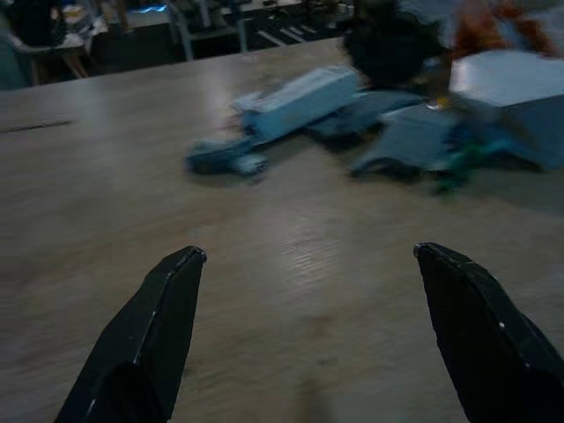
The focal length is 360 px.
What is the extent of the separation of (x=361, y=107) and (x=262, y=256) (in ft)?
0.735

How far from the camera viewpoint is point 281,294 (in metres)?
0.206

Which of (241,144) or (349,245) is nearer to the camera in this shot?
(349,245)

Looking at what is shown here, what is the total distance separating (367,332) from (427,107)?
24.0 cm

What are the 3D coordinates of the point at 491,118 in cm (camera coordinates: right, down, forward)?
(16.3, -7.4, 28.7)

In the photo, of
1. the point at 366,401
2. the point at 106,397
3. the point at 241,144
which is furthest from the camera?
the point at 241,144

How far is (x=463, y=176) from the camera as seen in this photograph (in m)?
0.283

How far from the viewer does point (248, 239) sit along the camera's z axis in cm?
24.5

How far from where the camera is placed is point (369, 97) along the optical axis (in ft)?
1.309

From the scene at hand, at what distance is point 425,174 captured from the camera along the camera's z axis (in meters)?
0.290

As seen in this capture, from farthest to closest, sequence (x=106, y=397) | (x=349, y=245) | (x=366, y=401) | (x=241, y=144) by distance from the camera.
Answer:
(x=241, y=144) → (x=349, y=245) → (x=366, y=401) → (x=106, y=397)

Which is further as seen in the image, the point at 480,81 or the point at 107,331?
the point at 480,81

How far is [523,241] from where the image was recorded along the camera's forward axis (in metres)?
0.227

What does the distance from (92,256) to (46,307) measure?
0.044m

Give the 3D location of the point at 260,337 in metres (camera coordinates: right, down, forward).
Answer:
(-0.013, 0.064, 0.185)

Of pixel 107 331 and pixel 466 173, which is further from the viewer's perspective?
pixel 466 173

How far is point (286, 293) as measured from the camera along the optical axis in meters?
0.206

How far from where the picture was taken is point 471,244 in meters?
0.227

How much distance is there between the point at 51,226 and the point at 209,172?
12.8 cm

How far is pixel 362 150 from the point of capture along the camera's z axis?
32.6 centimetres

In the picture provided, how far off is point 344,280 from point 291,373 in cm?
6.3

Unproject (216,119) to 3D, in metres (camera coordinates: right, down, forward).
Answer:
(-0.080, -0.105, 0.411)

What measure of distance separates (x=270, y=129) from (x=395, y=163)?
4.67 inches
